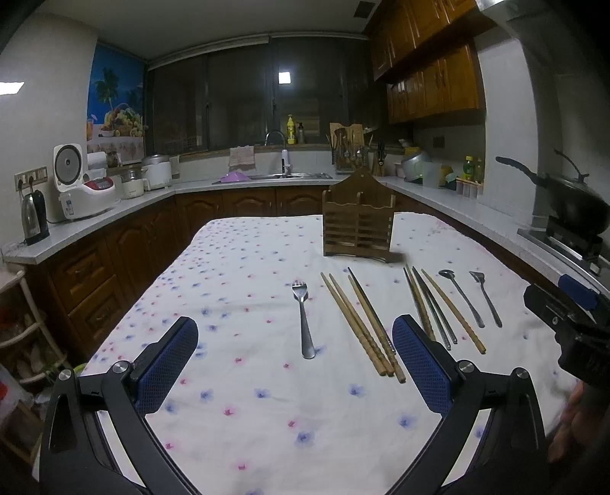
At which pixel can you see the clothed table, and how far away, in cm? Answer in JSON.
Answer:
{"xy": [248, 267], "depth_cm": 45.6}

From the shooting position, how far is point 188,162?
1.894 metres

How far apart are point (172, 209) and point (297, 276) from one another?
135.2 cm

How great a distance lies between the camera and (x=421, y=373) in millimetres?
73

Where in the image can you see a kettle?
(34, 216)

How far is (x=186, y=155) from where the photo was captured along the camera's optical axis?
187.2 centimetres

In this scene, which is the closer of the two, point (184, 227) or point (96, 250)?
point (96, 250)

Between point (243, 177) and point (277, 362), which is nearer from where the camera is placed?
point (277, 362)

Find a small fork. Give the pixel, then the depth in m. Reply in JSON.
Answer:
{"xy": [486, 300], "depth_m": 0.302}

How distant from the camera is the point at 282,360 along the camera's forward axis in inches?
9.59

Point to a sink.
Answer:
[274,176]

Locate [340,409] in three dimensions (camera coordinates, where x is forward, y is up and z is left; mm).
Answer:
(181, -149, -44)

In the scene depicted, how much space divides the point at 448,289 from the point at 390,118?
1.932 m

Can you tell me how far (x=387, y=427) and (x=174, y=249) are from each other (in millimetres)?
1613

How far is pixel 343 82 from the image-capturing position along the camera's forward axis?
1.726 m

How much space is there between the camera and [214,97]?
1817 mm

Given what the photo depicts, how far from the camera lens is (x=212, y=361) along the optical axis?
9.41 inches

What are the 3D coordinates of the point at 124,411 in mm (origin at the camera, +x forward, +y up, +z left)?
(41, -46, 48)

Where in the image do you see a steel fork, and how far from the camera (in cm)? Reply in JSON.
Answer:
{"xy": [303, 316], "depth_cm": 31.6}

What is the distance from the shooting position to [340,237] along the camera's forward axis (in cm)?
47.9

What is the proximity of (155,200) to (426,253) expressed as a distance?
4.585 ft

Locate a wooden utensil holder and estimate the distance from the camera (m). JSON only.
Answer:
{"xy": [358, 225], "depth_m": 0.458}
